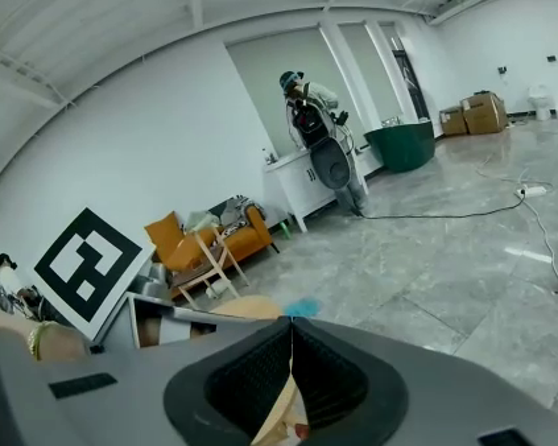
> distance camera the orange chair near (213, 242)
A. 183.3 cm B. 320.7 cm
A.
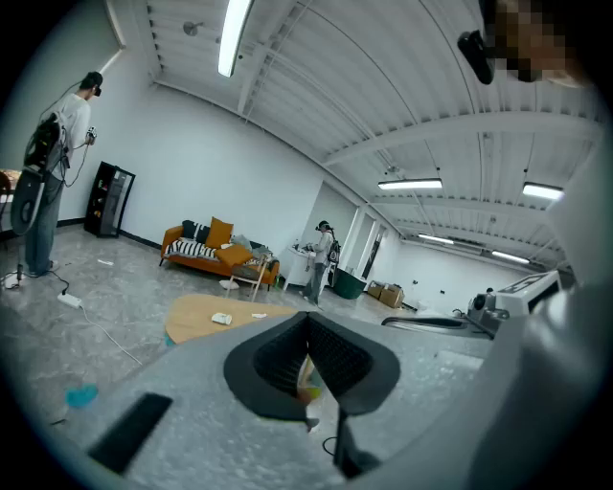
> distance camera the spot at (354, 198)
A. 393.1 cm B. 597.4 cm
A.
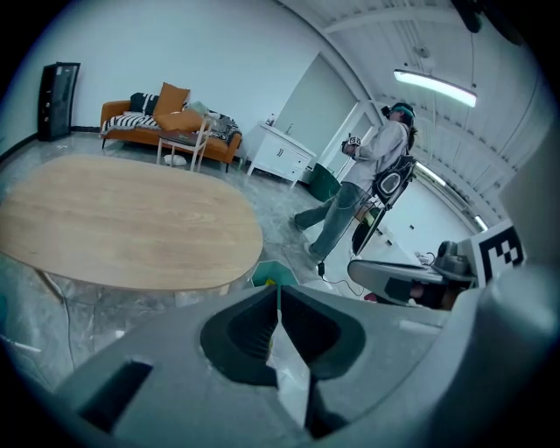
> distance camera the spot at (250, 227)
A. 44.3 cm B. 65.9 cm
A.
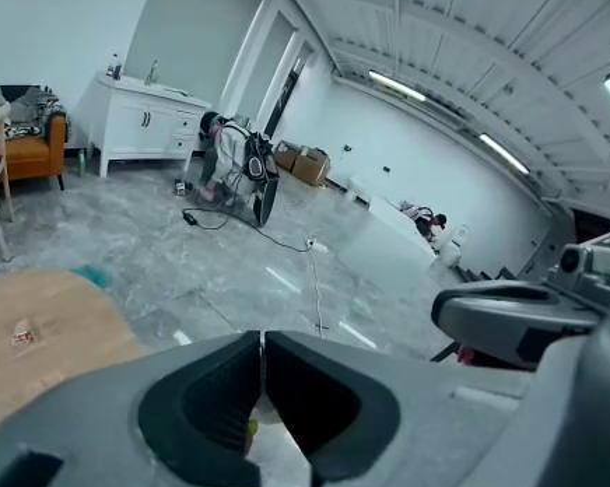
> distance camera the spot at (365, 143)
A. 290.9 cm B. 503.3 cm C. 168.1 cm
B.
